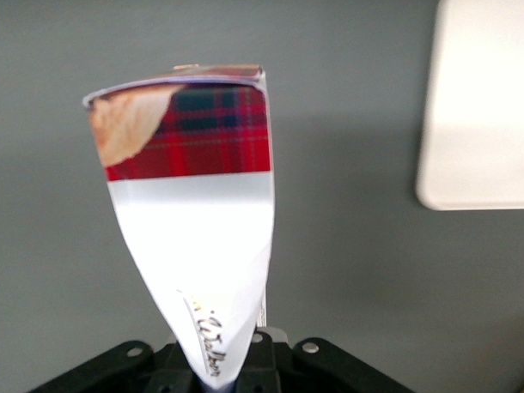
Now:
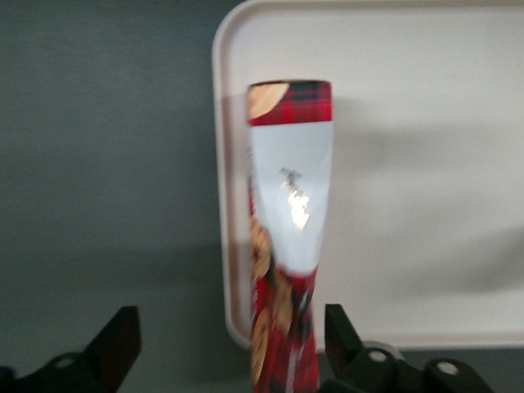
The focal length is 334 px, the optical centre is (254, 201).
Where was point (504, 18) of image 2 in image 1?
out of view
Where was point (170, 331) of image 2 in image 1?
[377, 201]
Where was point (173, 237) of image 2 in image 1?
[390, 132]
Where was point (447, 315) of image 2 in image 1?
out of view
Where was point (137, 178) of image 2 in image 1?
[373, 91]
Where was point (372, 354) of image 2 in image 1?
on the gripper
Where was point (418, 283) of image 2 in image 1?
out of view
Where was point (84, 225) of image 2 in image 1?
[332, 125]
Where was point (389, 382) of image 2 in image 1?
on the gripper
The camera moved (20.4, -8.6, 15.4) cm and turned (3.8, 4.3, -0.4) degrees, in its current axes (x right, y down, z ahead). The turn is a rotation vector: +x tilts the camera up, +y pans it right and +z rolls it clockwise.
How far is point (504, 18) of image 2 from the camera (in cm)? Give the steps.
Same point in image 1: out of view, so can't triangulate
Depth ≈ 23.3 cm
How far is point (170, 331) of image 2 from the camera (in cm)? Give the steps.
Same point in image 1: (377, 201)
Lens distortion: small
With the camera's turn undone = (377, 201) rotated by (-3.8, -4.3, 0.4) degrees = (349, 224)
Parallax in x = 349 - 170 = 179 px
Pixels from centre = 349 - 254 = 95 px
Depth = (focal length * move right - pixels from centre * move ahead) / parallax = (334 * 20.4 - 95 * 15.4) / 179 = (6813.6 - 1463) / 179 = 5350.6 / 179 = 29.9 cm
